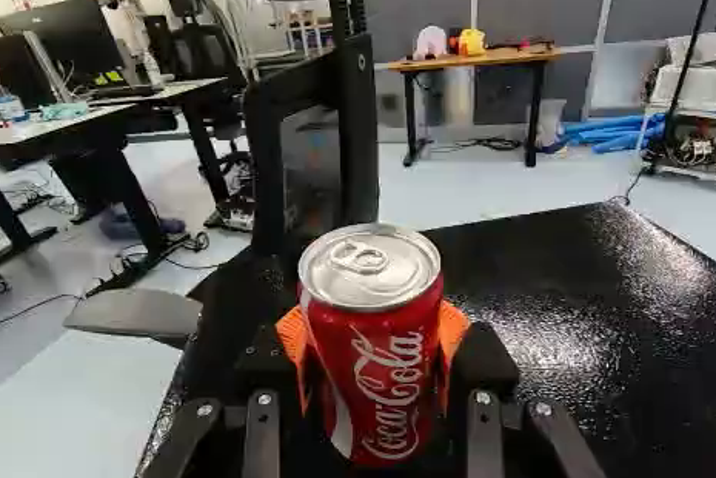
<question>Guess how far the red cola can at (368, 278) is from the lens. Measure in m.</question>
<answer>0.139</answer>
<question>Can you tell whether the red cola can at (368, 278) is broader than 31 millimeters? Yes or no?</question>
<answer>Yes.</answer>
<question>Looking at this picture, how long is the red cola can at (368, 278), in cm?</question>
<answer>11.5</answer>
